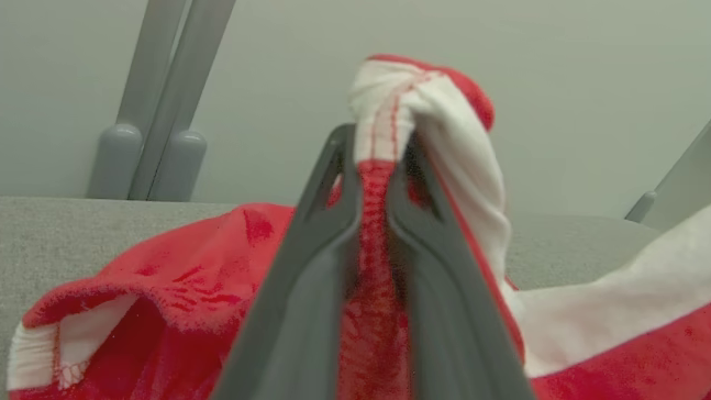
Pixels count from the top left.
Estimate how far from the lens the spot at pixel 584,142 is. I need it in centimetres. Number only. 89
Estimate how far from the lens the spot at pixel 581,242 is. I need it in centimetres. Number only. 48
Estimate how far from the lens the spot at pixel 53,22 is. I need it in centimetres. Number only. 45
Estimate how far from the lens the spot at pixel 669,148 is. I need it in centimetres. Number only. 102
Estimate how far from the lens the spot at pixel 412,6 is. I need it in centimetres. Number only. 58
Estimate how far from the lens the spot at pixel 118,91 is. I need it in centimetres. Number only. 52
